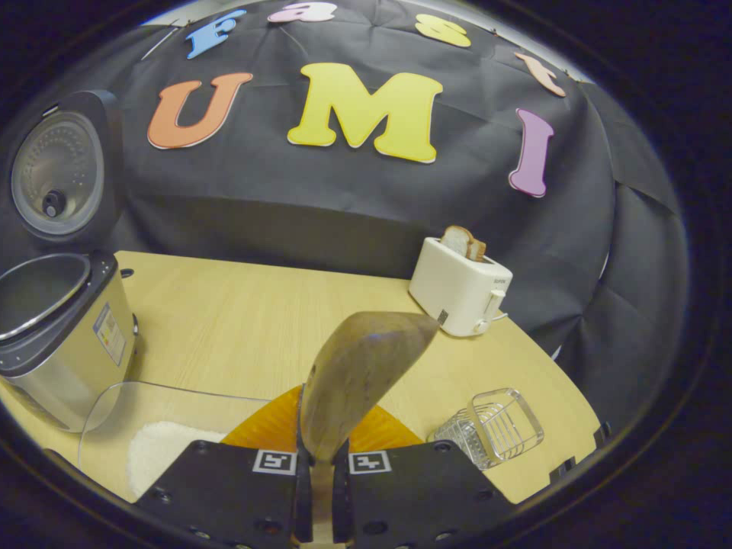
Q: Which lies at the greater depth: the point at (173, 332) or the point at (473, 226)?
A: The point at (473, 226)
Q: Distance of the point at (425, 271) from the lens?
A: Approx. 57.2 cm
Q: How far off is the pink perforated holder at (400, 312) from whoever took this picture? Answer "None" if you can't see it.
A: None
Q: Locate the counter with one point. Answer "None" if you can't see it.
A: (260, 320)
Q: Give the pixel coordinates of a spoon. Answer "None" if you can't see it.
A: (358, 374)
